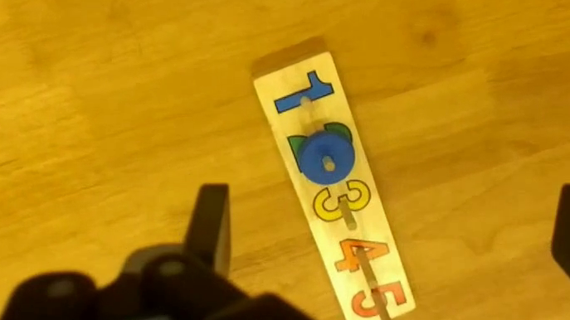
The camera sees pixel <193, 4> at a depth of 38 cm.
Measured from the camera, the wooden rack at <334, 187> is 43 cm away.
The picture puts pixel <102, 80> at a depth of 39 cm.
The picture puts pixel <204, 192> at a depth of 15 cm.
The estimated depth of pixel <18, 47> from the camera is 38 cm.
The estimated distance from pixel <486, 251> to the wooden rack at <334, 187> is 14 cm.
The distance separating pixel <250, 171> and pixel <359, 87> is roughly 10 cm.
